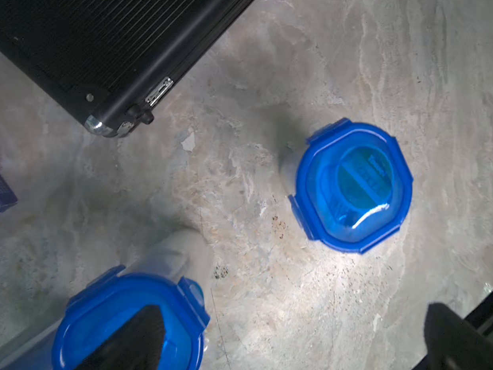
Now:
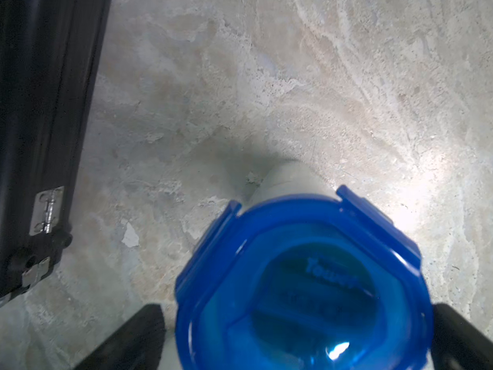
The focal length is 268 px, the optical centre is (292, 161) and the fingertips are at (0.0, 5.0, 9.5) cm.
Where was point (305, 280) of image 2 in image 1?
[366, 163]
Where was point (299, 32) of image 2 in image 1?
[355, 74]
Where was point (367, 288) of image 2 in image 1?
[389, 180]
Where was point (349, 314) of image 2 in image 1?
[378, 187]
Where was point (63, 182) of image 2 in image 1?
[175, 79]
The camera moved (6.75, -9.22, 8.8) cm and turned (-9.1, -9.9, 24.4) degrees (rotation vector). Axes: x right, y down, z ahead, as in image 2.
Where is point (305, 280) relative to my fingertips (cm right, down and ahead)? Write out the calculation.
Match in image 1: (366, 163)
Lens distortion: small
With the camera's turn undone = (366, 163) rotated by (9.1, 9.9, -24.4) degrees = (404, 76)
Shift in y = 76 - 280 = -204 px
Pixels from centre = 76 - 161 = -85 px
Depth = (focal length * move down - pixels from centre * move ahead) / shift = (268 * (-9.22) - (-85) * 8.8) / (-204) = (-2470.96 - (-748)) / (-204) = -1722.96 / (-204) = 8.4 cm
Right of the camera ≈ 0.4 cm
Down from the camera ≈ 3.5 cm
Offset = (right, down, depth) - fingertips = (0.4, 3.5, 8.4) - (0.0, 5.0, 9.5) = (0.4, -1.5, -1.1) cm
Would closing now pinch that exact spot? no
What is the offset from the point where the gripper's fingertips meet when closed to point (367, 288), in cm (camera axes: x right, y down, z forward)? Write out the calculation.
Match in image 1: (389, 180)
Lens distortion: small
With the camera's turn undone = (389, 180) rotated by (9.1, 9.9, -24.4) degrees = (436, 82)
Shift in y = 82 - 288 = -206 px
Pixels from centre = 82 - 161 = -79 px
Depth = (focal length * move down - pixels from centre * move ahead) / shift = (268 * (-9.22) - (-79) * 8.8) / (-206) = (-2470.96 - (-695.2)) / (-206) = -1775.76 / (-206) = 8.6 cm
Right of the camera ≈ 2.4 cm
Down from the camera ≈ 3.8 cm
Offset = (right, down, depth) - fingertips = (2.4, 3.8, 8.6) - (0.0, 5.0, 9.5) = (2.4, -1.2, -0.9) cm
Would closing now pinch that exact spot? maybe
